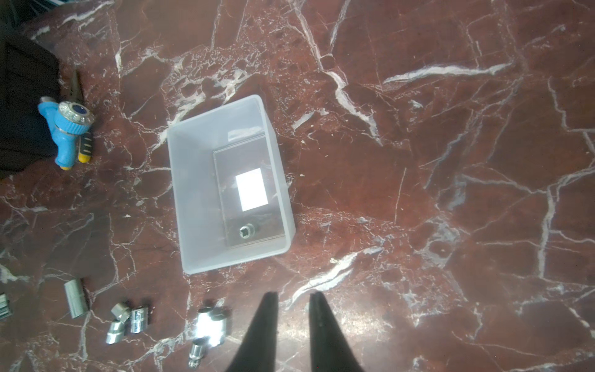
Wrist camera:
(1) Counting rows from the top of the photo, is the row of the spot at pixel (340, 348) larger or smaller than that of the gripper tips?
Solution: larger
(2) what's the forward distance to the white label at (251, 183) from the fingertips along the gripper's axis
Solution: 18.2 cm
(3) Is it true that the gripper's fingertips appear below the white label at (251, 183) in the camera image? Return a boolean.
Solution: true
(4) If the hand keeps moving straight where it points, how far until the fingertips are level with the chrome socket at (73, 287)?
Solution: 14.0 cm
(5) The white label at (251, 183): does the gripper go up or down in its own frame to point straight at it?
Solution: down
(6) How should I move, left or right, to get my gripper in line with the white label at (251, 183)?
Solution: left
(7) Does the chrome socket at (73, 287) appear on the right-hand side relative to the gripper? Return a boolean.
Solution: false
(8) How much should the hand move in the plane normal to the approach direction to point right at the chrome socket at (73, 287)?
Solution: 31.3 cm left, 16.9 cm down
